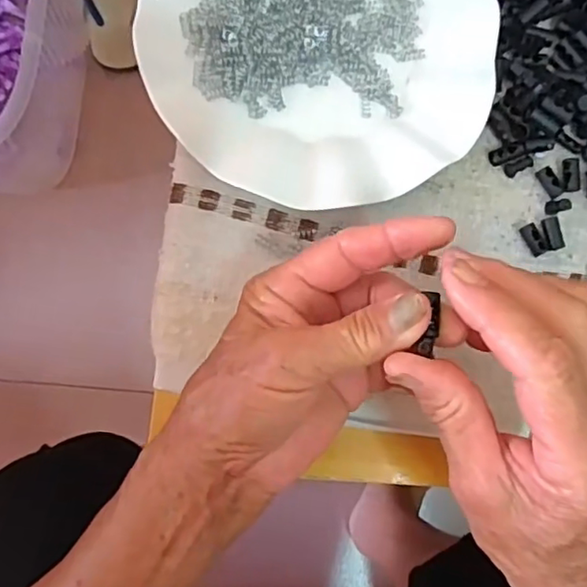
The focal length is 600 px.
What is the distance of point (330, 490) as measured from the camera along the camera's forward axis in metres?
0.869

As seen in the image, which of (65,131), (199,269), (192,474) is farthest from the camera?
(65,131)

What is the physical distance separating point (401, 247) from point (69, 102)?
66.5 centimetres

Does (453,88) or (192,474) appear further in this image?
(453,88)

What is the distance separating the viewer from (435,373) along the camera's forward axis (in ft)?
0.745

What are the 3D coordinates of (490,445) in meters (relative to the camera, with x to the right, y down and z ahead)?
(0.075, 0.057, 0.224)

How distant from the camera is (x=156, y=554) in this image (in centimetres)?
26.0

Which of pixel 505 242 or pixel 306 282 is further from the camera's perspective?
pixel 505 242

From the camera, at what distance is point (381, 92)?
0.321m

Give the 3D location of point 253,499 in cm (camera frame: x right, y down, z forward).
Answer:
(-1.7, 8.9, 26.4)

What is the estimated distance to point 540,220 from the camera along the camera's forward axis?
32.3 cm

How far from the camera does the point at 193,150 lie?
0.298 m

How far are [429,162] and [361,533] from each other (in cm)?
61.1

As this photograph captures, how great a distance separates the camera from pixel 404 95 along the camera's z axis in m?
0.321

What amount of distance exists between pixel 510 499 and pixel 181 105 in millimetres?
235

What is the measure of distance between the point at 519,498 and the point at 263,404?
0.330 ft

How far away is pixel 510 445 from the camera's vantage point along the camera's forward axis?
225 millimetres

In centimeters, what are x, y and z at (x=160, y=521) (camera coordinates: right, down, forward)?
(-5.5, 9.5, 25.7)

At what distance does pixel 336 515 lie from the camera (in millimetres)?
855

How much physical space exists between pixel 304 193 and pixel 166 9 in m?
0.117

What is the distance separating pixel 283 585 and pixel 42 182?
64.8 centimetres

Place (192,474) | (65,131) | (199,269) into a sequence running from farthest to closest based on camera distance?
(65,131) > (199,269) > (192,474)
